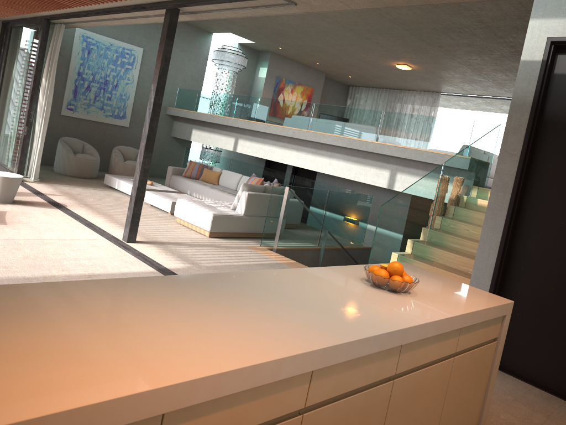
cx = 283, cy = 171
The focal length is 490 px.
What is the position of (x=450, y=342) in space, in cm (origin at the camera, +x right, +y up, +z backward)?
(88, -89, -255)

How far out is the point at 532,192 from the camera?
174 inches

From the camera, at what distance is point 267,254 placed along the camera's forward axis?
702 cm

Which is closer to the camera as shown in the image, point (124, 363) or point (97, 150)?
point (124, 363)

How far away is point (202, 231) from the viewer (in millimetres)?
7407

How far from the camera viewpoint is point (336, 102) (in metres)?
18.3

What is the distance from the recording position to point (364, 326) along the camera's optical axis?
80.1 inches

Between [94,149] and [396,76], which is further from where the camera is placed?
[396,76]

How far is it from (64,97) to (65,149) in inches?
64.6

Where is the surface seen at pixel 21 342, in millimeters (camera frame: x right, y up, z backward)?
(-713, -467, -1331)

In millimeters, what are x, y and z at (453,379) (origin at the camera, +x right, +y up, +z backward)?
(931, -1133, -2666)

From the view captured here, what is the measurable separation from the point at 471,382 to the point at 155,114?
15.0ft

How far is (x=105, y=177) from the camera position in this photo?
10157 millimetres

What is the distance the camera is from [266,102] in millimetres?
10893

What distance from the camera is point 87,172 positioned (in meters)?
10.6

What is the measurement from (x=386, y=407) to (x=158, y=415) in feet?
4.13

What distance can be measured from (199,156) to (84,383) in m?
12.4

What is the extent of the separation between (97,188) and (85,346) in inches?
349

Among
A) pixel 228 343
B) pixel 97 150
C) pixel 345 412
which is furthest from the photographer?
pixel 97 150

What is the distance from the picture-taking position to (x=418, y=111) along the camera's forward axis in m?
16.4

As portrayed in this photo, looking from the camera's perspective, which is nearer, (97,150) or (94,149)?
(94,149)

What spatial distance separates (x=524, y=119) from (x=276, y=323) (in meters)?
3.51

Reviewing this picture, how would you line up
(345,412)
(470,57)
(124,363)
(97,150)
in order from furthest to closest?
1. (97,150)
2. (470,57)
3. (345,412)
4. (124,363)
